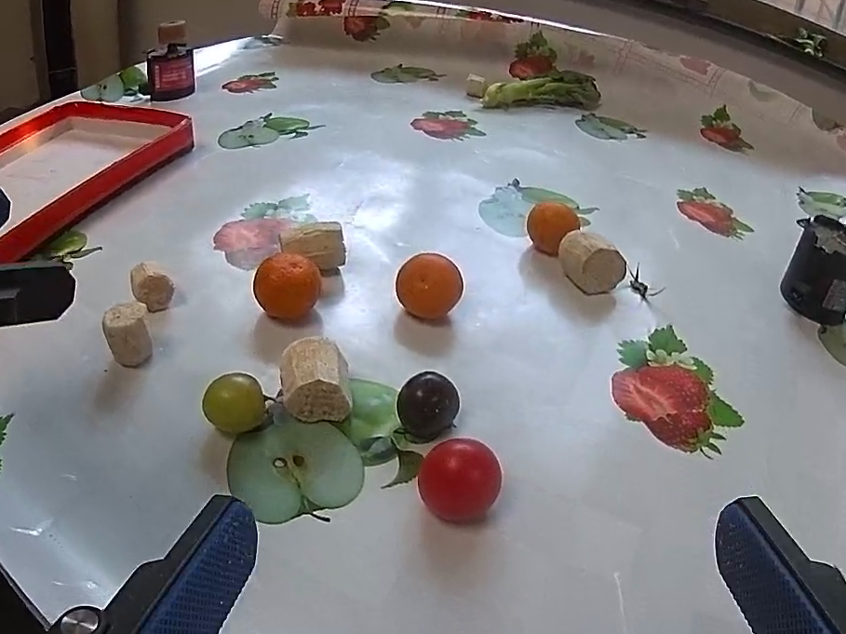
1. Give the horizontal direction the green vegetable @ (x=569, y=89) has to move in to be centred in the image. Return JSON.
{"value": "left"}
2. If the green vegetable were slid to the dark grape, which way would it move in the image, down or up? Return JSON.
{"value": "down"}
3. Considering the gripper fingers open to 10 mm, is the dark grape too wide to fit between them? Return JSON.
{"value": true}
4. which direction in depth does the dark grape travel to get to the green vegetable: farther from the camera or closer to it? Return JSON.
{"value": "farther"}
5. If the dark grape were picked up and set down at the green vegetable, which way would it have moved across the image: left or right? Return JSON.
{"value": "right"}
